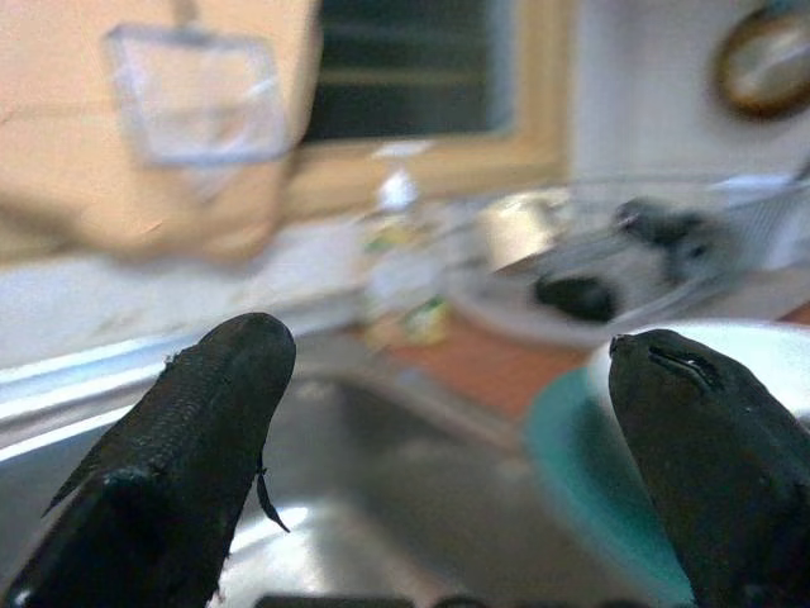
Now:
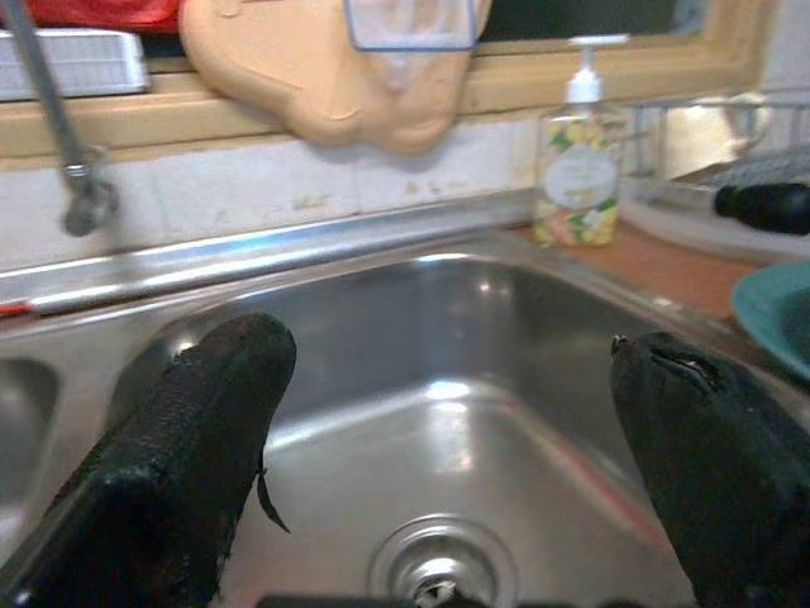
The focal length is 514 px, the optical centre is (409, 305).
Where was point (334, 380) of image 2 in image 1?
hidden
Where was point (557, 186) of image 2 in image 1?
[384, 287]
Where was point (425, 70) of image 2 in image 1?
[236, 178]
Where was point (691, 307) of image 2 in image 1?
[510, 410]
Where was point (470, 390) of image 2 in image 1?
[312, 514]
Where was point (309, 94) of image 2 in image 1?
[102, 208]
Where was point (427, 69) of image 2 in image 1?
[237, 177]
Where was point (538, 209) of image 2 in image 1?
[371, 309]
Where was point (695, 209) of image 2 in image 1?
[519, 300]
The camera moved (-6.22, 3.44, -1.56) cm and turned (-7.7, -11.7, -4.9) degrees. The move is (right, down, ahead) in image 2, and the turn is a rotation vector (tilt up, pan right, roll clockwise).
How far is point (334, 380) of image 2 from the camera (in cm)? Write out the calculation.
In image 1: hidden, so can't triangulate
Depth ≈ 47.4 cm
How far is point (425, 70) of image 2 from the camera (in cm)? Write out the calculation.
In image 1: (236, 178)
Lens distortion: small
Without the rotation = (236, 178) rotated by (7.7, 11.7, 4.9) degrees = (356, 99)
Shift in x = 356 - 425 = -69 px
Pixels from centre = 356 - 409 = -53 px
Depth = (focal length · move right - pixels from centre · move ahead) / shift = (514 · (-6.22) - (-53) · (-1.56)) / (-69) = (-3197.08 - 82.68) / (-69) = -3279.76 / (-69) = 47.5 cm
